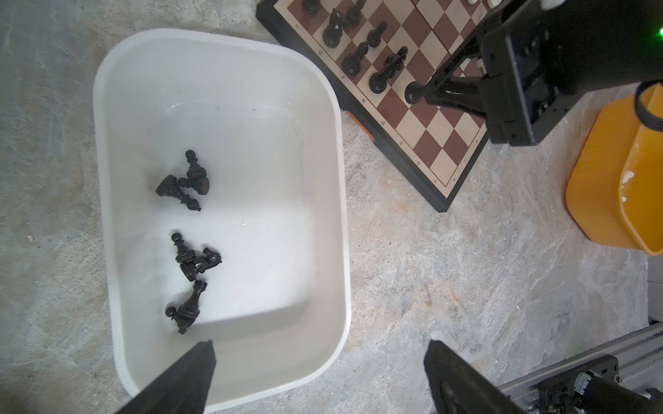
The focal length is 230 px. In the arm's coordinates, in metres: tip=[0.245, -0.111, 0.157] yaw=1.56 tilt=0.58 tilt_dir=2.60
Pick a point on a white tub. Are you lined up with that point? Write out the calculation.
White tub: at (231, 98)
Going straight down, the gripper lands at: (270, 278)
Offset right in the image ≈ -0.039 m
Offset up in the image ≈ 0.165 m
Image right, in the arm's axes = (cos(yaw), sin(yaw)) = (cos(1.56), sin(1.56)) = (0.011, 1.000)
Image up, in the arm's axes = (-sin(yaw), cos(yaw)) = (-1.000, 0.011)
Move = offset right × image right + offset up × image up = -0.039 × (0.011, 1.000) + 0.165 × (-1.000, 0.011) = (-0.165, -0.037) m
Target = tip + move = (0.245, -0.111) + (-0.165, -0.037) = (0.080, -0.148) m
Distance to move = √((-0.165)² + (-0.037)²) = 0.169 m
Lined up (within 0.02 m)? 0.169 ≥ 0.02, so no
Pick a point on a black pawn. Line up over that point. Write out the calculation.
Black pawn: at (353, 59)
Going straight down, the gripper lands at: (270, 278)
Offset right in the image ≈ 0.078 m
Offset up in the image ≈ 0.210 m
Image right, in the arm's axes = (cos(yaw), sin(yaw)) = (cos(1.56), sin(1.56)) = (0.011, 1.000)
Image up, in the arm's axes = (-sin(yaw), cos(yaw)) = (-1.000, 0.011)
Move = offset right × image right + offset up × image up = 0.078 × (0.011, 1.000) + 0.210 × (-1.000, 0.011) = (-0.209, 0.080) m
Target = tip + move = (0.245, -0.111) + (-0.209, 0.080) = (0.036, -0.031) m
Distance to move = √((-0.209)² + 0.080²) = 0.224 m
Lined up before moving (within 0.02 m)? 0.224 ≥ 0.02, so no
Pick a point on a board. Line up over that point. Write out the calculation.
Board: at (431, 140)
Going straight down, the gripper lands at: (270, 278)
Offset right in the image ≈ 0.189 m
Offset up in the image ≈ 0.148 m
Image right, in the arm's axes = (cos(yaw), sin(yaw)) = (cos(1.56), sin(1.56)) = (0.011, 1.000)
Image up, in the arm's axes = (-sin(yaw), cos(yaw)) = (-1.000, 0.011)
Move = offset right × image right + offset up × image up = 0.189 × (0.011, 1.000) + 0.148 × (-1.000, 0.011) = (-0.146, 0.191) m
Target = tip + move = (0.245, -0.111) + (-0.146, 0.191) = (0.099, 0.080) m
Distance to move = √((-0.146)² + 0.191²) = 0.240 m
Lined up before moving (within 0.02 m)? 0.240 ≥ 0.02, so no
